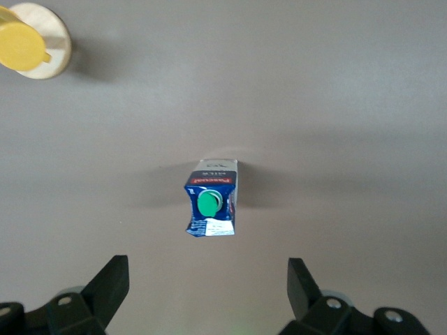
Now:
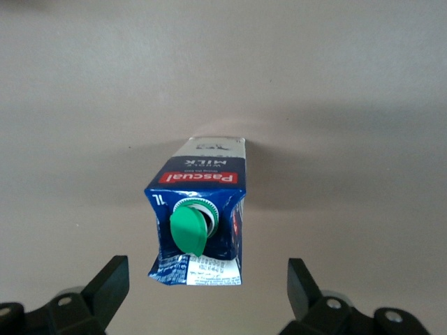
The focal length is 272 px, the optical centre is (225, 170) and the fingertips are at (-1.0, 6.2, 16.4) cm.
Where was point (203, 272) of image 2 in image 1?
[214, 228]
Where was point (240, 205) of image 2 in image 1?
[233, 194]
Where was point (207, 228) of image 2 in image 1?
[216, 204]
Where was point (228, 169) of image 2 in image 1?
[226, 176]
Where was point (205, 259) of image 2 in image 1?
[215, 222]
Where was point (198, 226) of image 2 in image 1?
[213, 202]
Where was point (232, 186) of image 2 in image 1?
[229, 184]
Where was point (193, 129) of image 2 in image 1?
[203, 155]
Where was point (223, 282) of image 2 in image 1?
[225, 233]
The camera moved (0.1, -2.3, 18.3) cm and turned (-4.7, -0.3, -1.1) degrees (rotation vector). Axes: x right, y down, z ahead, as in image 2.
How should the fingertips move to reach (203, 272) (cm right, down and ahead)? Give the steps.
Match in image 1: (214, 228)
Lens distortion: small
Without the rotation = (214, 228) rotated by (4.7, 0.3, 1.1) degrees = (215, 205)
Shift in y = 205 − 272 = -67 px
Pixels from centre = 205 − 170 = 35 px
Depth = (focal length × move down − pixels from centre × move ahead) / shift = (272 × (-2.3) − 35 × 18.3) / (-67) = (-625.6 − 640.5) / (-67) = -1266.1 / (-67) = 18.9 cm
Right of the camera = (x − centre x) × depth / focal length = (203 − 225) × 18.9 / 272 = -1.5 cm
Down from the camera = (y − centre y) × depth / focal length = (272 − 170) × 18.9 / 272 = 7.1 cm
Offset = (right, down, depth) − fingertips = (-1.5, 7.1, 18.9) − (-1.0, 6.2, 16.4) = (-0.5, 0.9, 2.5) cm
Between the fingers? no
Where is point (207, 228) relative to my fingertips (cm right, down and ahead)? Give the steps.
Match in image 1: (216, 204)
Lens distortion: small
Without the rotation = (216, 204) rotated by (4.7, 0.3, 1.1) degrees = (217, 181)
Shift in y = 181 − 228 = -47 px
Pixels from centre = 181 − 170 = 11 px
Depth = (focal length × move down − pixels from centre × move ahead) / shift = (272 × (-2.3) − 11 × 18.3) / (-47) = (-625.6 − 201.3) / (-47) = -826.9 / (-47) = 17.6 cm
Right of the camera = (x − centre x) × depth / focal length = (207 − 225) × 17.6 / 272 = -1.2 cm
Down from the camera = (y − centre y) × depth / focal length = (228 − 170) × 17.6 / 272 = 3.8 cm
Offset = (right, down, depth) − fingertips = (-1.2, 3.8, 17.6) − (-1.0, 6.2, 16.4) = (-0.2, -2.4, 1.2) cm
Between the fingers? no
